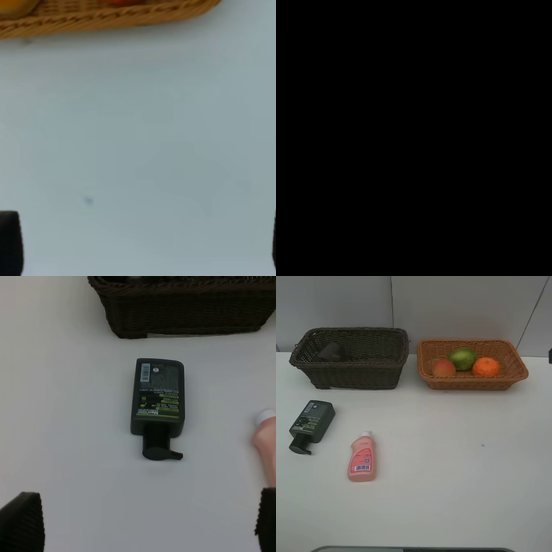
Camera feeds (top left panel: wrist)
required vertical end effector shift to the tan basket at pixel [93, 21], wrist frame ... up: 4.2 cm
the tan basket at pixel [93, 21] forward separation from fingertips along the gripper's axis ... 25.2 cm
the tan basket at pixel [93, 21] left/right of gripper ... left
